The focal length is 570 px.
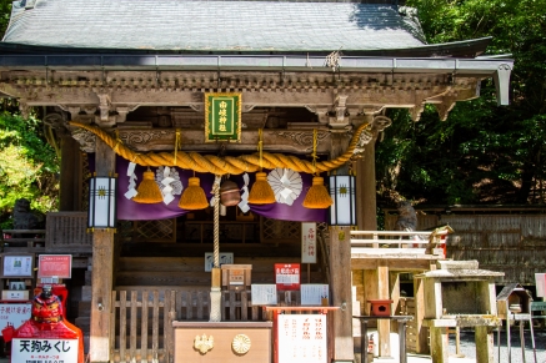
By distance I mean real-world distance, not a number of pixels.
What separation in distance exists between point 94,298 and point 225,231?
5.29 meters

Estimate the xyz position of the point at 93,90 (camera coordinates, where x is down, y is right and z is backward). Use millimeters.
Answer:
(-1290, -2541, -7936)

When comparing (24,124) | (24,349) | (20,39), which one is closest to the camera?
(24,349)

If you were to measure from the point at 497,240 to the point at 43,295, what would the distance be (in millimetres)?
12985

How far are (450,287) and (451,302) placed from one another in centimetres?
27

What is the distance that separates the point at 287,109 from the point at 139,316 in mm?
4603

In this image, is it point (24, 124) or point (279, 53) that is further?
point (24, 124)

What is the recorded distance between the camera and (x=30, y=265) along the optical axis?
419 inches

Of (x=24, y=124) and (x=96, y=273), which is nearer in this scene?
(x=96, y=273)

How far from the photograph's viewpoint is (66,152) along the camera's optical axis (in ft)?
41.2

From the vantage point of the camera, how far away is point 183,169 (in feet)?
28.7

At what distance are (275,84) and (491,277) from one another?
15.3 ft

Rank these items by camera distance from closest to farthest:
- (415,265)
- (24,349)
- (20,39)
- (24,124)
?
(24,349), (20,39), (415,265), (24,124)

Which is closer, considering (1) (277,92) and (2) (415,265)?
(1) (277,92)

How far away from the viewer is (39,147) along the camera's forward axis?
58.5ft

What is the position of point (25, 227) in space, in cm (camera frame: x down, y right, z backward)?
(99, -527, -1185)

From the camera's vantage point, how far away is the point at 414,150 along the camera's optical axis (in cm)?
1937

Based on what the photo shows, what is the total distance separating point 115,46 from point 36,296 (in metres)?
3.70

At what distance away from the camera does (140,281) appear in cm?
1058

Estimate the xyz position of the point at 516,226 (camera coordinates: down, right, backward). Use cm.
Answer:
(125, 674, -1657)

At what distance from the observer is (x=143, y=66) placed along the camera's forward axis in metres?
7.46

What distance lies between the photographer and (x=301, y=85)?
8171 millimetres

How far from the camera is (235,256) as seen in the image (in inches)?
475
